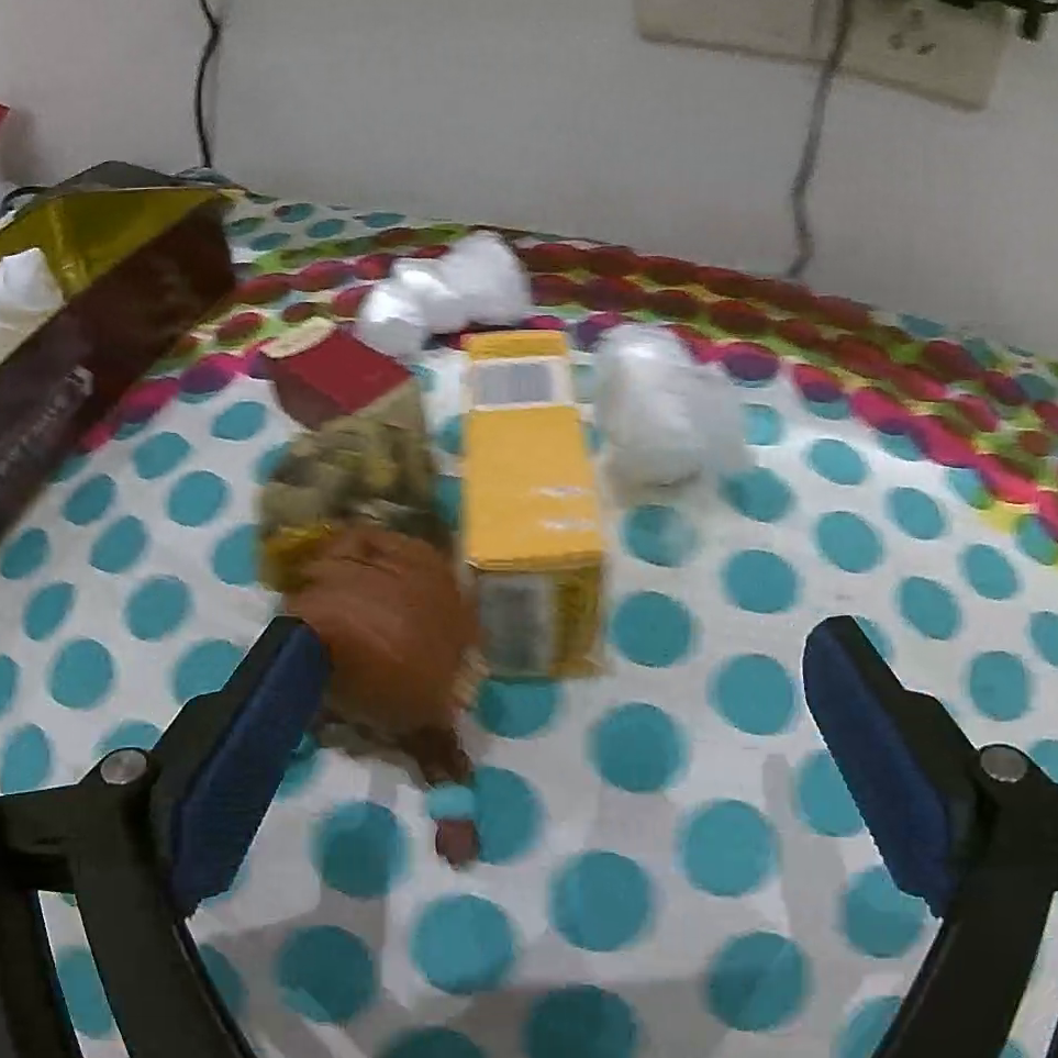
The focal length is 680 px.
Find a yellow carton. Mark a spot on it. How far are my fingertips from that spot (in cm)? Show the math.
Where the fingertips would meet: at (571, 626), depth ≈ 12.9 cm
Yellow carton: at (532, 515), depth ≈ 14.6 cm
Ahead = object depth - fingertip depth = 14.6 - 12.9 = 1.7 cm
Right of the fingertips ≈ -0.8 cm
Down from the fingertips ≈ -2.0 cm
Distance = sqrt(ahead^2 + right^2 + down^2) = sqrt(1.7^2 + (-0.8)^2 + (-2.0)^2) = 2.7 cm
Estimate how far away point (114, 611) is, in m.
0.173
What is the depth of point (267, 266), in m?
0.336
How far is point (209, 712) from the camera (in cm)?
7.9
